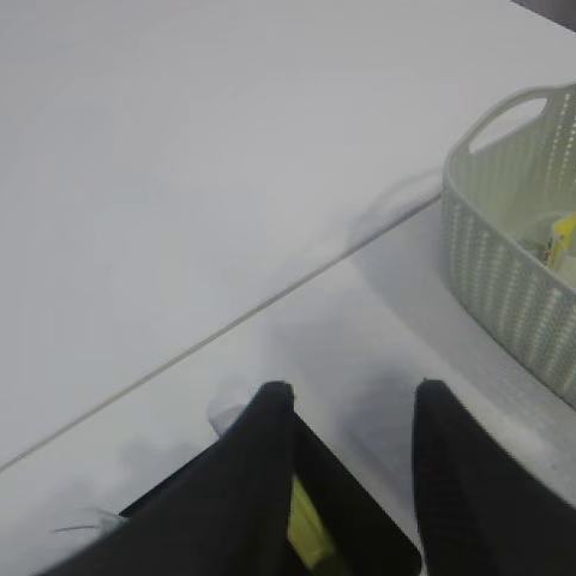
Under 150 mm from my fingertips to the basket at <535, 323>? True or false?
false

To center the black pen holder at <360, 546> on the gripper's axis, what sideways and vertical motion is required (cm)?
It's 0.3 cm to the right and 9.1 cm down in the gripper's frame.

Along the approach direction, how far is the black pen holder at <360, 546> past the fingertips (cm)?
Roughly 5.7 cm ahead of the tips.

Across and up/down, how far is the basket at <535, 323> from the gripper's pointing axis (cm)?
The in-plane displacement from the gripper axis to the basket at <535, 323> amounts to 9.2 cm to the right and 5.8 cm down.

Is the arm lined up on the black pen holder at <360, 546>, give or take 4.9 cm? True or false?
false

